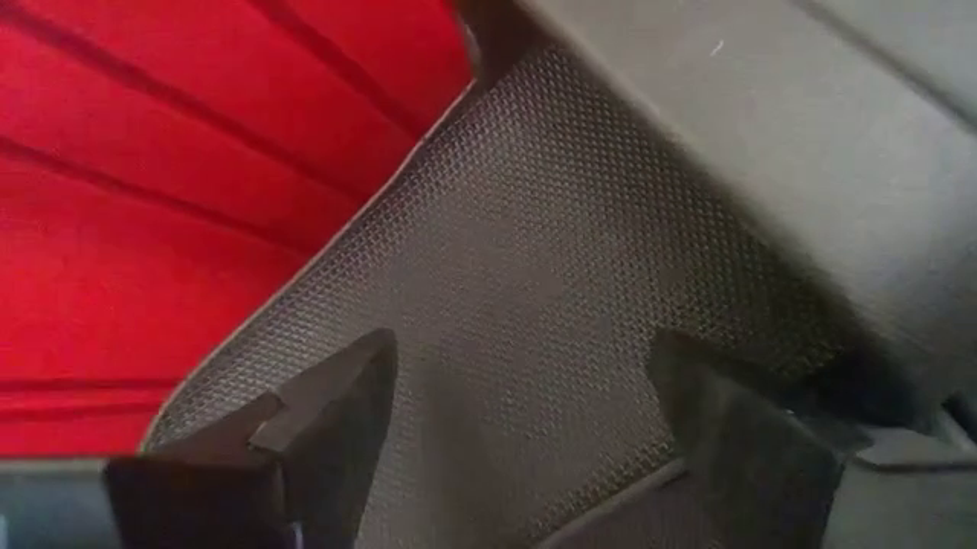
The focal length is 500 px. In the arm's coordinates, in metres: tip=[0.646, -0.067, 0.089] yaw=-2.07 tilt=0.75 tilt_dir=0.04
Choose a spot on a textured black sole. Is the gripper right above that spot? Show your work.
Textured black sole: pixel (535, 290)
Going straight down, the gripper lands at: (543, 358)
Error right in the picture ~ -0.001 m
Error up in the picture ~ 0.016 m
Picture right, in the arm's axes = (cos(yaw), sin(yaw)) = (cos(-2.07), sin(-2.07)) = (-0.479, -0.878)
Picture up, in the arm's axes = (-sin(yaw), cos(yaw)) = (0.878, -0.479)
Move = error right * picture right + error up * picture up = -0.001 * (-0.479, -0.878) + 0.016 * (0.878, -0.479) = (0.015, -0.007) m
New position = tip + move = (0.646, -0.067) + (0.015, -0.007) = (0.661, -0.074) m
Distance to move = sqrt(0.015**2 + (-0.007)**2) = 0.017 m
Lined up (within 0.02 m)? 0.017 < 0.02, so yes
